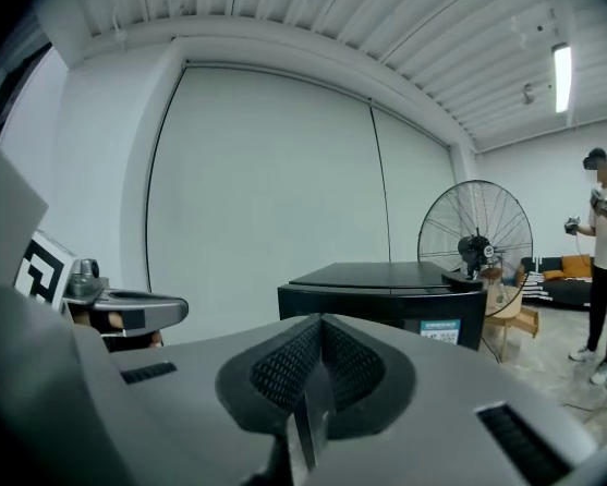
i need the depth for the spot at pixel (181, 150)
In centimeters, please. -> 84.1
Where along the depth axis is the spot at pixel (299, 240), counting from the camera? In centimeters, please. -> 106.8
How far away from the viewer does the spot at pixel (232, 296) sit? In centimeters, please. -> 94.8
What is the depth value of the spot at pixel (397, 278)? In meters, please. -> 0.319
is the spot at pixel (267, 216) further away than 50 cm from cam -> Yep.
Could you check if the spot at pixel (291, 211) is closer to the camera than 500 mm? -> Nope.
